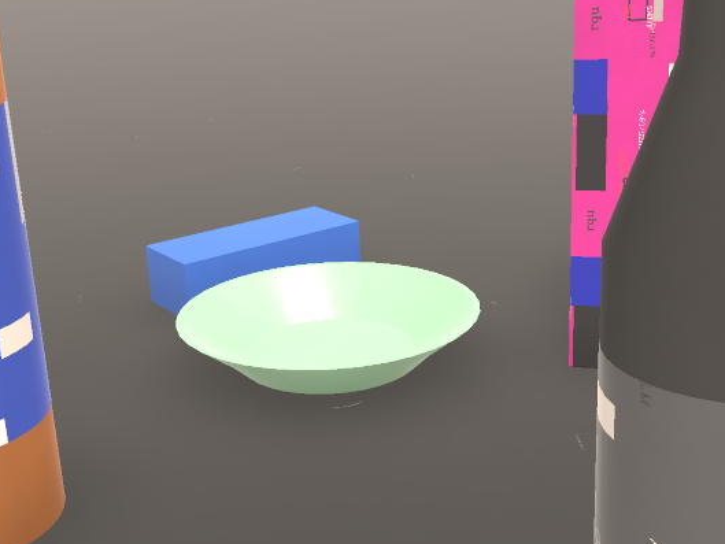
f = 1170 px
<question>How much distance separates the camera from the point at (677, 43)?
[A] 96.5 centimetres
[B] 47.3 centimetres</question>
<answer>[B] 47.3 centimetres</answer>
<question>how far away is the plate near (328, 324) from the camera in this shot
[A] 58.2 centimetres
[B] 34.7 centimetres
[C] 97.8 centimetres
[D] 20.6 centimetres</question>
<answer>[A] 58.2 centimetres</answer>
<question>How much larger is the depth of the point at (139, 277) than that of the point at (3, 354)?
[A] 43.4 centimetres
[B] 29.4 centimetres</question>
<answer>[B] 29.4 centimetres</answer>
